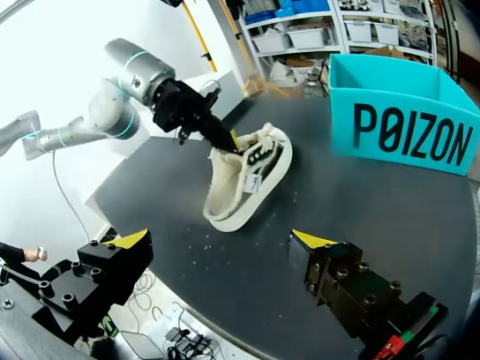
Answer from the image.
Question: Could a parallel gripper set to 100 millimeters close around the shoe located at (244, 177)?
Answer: no

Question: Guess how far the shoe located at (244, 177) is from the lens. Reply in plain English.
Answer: Along the camera's viewing axis, the shoe located at (244, 177) is 314 millimeters out.

